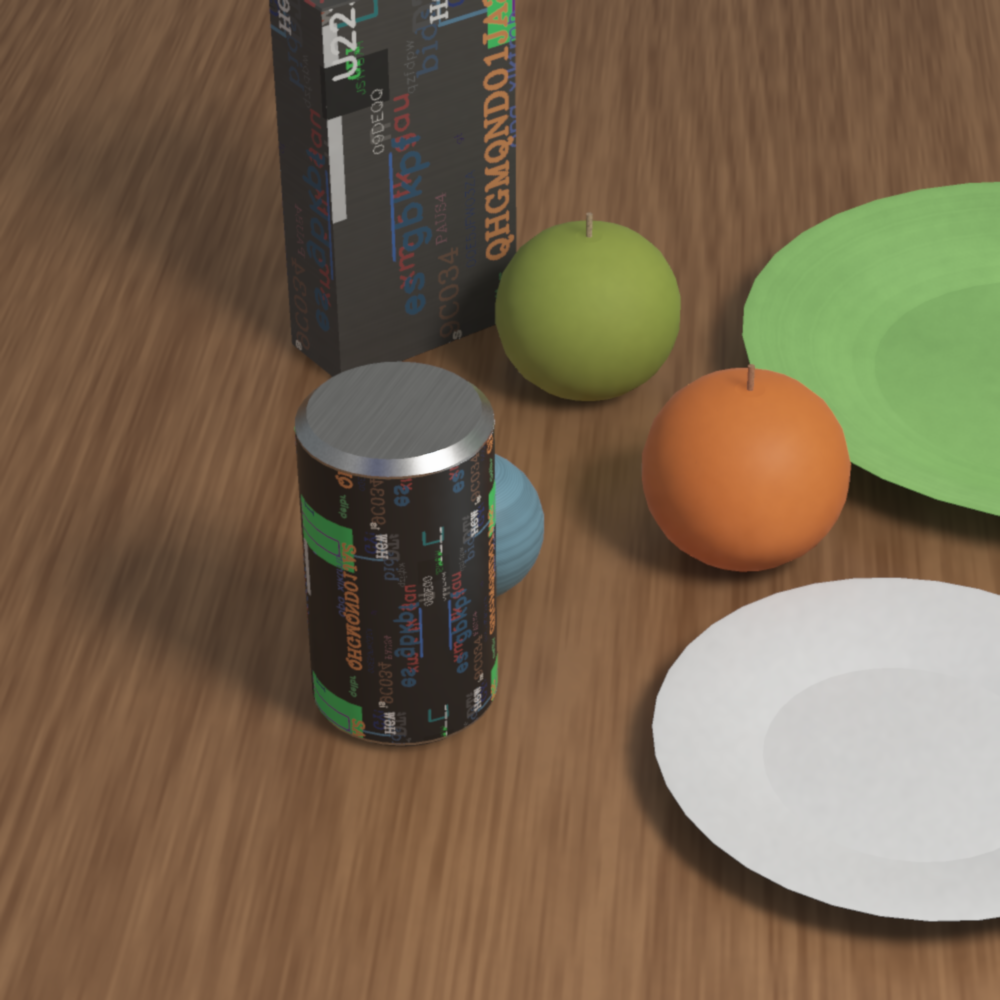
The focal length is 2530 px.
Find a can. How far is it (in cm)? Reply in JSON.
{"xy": [399, 551], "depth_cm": 82.7}
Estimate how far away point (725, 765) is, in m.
0.856
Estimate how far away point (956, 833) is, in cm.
83.8
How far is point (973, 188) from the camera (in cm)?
115.5
